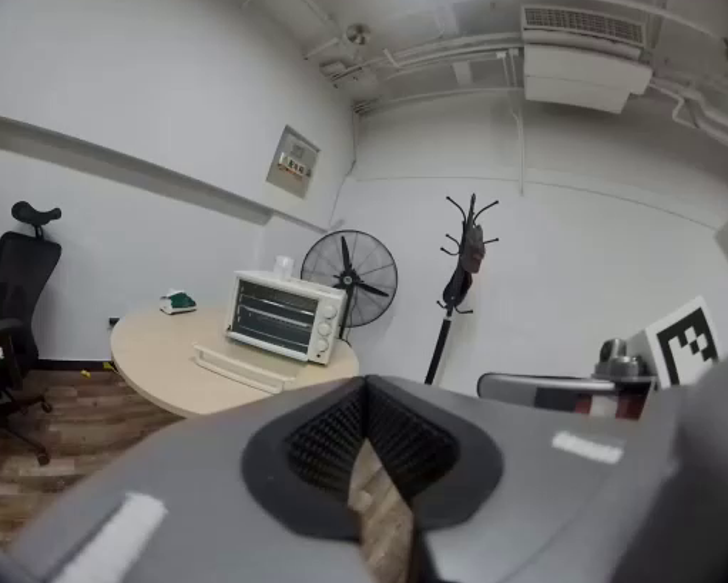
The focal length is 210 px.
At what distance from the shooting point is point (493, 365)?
4.658 feet

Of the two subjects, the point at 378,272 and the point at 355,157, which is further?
the point at 355,157

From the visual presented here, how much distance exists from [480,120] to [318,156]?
159.5 centimetres

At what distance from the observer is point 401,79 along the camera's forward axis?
5.158ft

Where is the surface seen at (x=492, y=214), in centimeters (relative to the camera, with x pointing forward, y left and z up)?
(147.9, -100.7, 58.9)

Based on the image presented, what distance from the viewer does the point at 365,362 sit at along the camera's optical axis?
1.945 meters

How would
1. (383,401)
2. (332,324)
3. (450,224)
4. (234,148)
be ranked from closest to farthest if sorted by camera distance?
(383,401) < (332,324) < (234,148) < (450,224)

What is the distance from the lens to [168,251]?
116.6 cm

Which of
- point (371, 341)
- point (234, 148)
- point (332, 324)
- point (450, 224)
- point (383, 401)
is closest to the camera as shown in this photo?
point (383, 401)

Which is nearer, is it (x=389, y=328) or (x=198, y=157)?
(x=198, y=157)

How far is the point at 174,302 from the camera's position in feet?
2.468

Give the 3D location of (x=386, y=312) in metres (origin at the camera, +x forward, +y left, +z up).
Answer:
(1.876, -0.200, -0.189)

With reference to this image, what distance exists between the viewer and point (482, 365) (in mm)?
1463

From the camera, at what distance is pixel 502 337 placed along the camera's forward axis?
140.6 cm

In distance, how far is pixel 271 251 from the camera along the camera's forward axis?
6.030ft

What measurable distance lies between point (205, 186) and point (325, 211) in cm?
117.2

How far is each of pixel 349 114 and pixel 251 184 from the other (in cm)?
149.5

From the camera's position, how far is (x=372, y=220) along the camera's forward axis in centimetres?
202.1

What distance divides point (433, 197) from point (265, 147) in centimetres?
147.5

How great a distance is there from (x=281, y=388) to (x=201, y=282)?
1.408 m

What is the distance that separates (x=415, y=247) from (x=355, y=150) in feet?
4.703

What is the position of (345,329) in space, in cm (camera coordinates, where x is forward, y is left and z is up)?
(195.7, 16.9, -35.5)

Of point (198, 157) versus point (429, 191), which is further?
point (429, 191)
